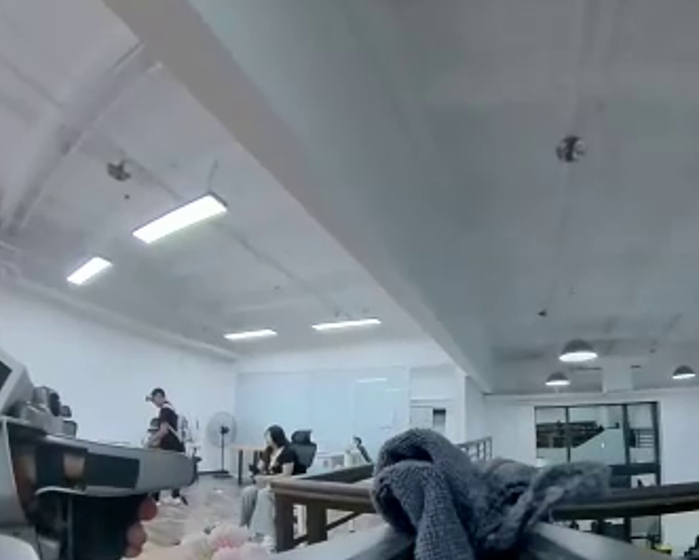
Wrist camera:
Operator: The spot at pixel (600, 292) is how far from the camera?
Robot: 3.72m
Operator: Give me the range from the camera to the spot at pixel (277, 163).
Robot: 1.29m
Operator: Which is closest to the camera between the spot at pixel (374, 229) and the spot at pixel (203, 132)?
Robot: the spot at pixel (374, 229)
